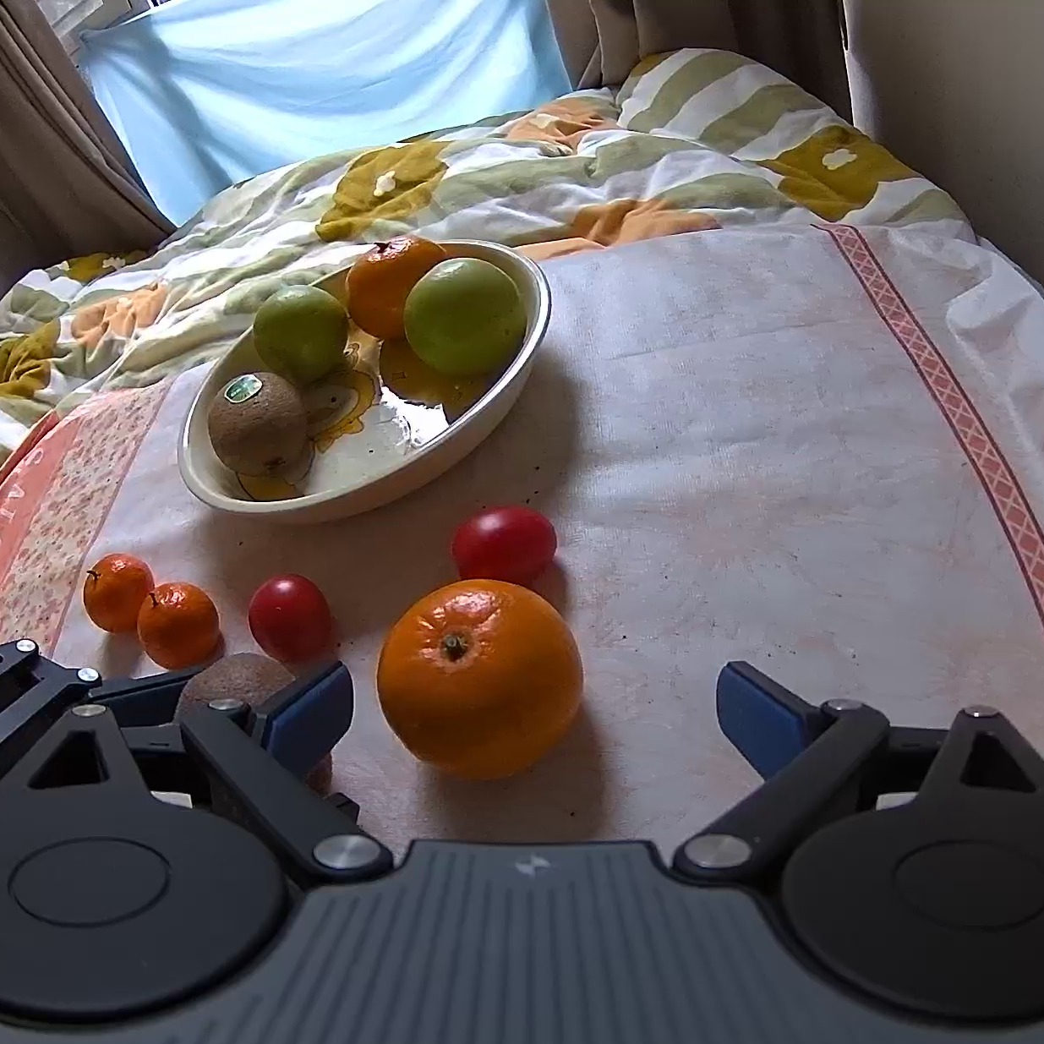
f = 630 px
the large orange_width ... 57 millimeters
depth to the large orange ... 159 millimeters
